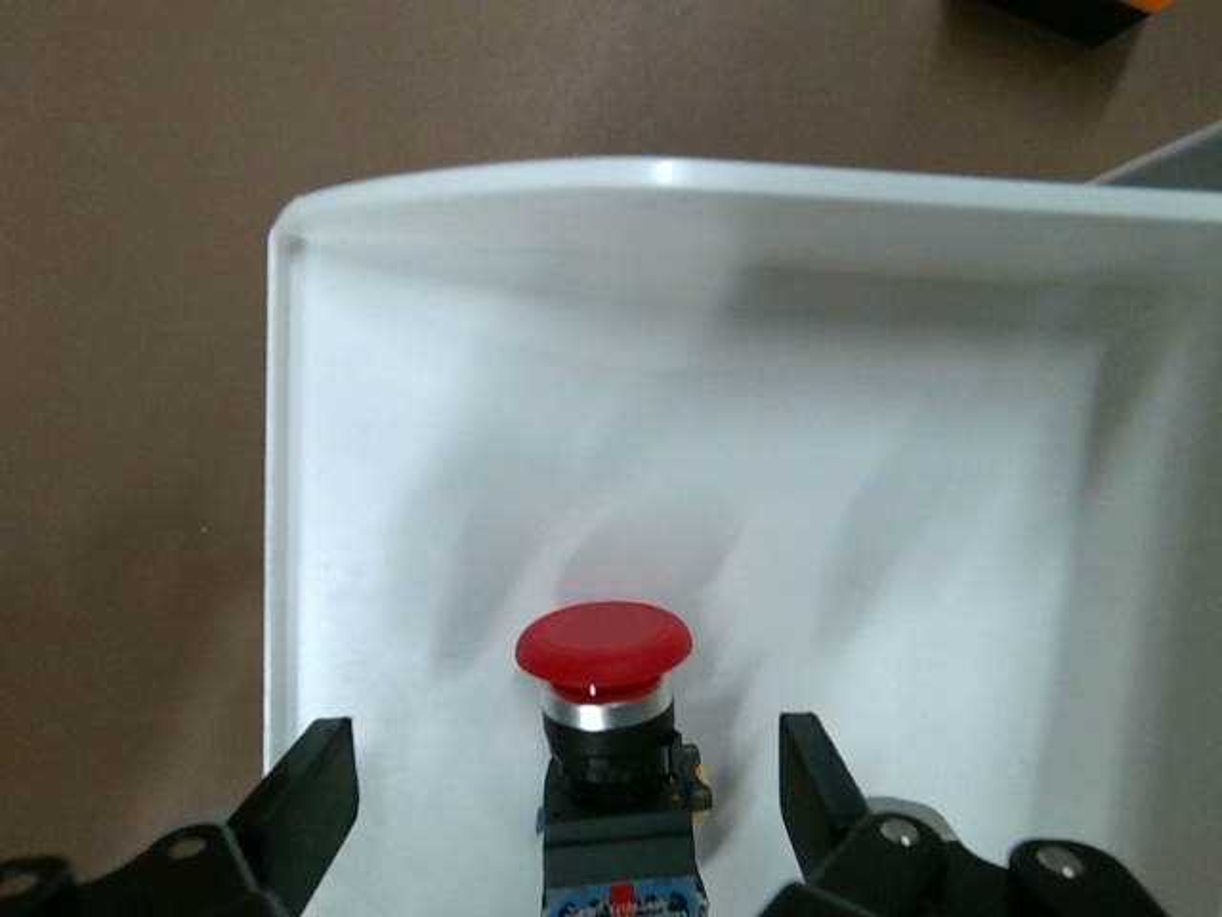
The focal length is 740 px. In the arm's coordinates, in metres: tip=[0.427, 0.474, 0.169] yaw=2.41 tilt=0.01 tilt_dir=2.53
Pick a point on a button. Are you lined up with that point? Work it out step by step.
Button: at (606, 654)
Going straight down, the gripper lands at: (566, 725)
Offset right in the picture ≈ 0.009 m
Offset up in the picture ≈ 0.016 m
Picture right, in the arm's axes = (cos(yaw), sin(yaw)) = (cos(2.41), sin(2.41)) = (-0.744, 0.668)
Picture up, in the arm's axes = (-sin(yaw), cos(yaw)) = (-0.668, -0.744)
Move = offset right * picture right + offset up * picture up = 0.009 * (-0.744, 0.668) + 0.016 * (-0.668, -0.744) = (-0.017, -0.006) m
Target = tip + move = (0.427, 0.474) + (-0.017, -0.006) = (0.410, 0.468) m
Distance to move = sqrt((-0.017)^2 + (-0.006)^2) = 0.018 m
Lined up (within 0.02 m)? 0.018 < 0.02, so yes
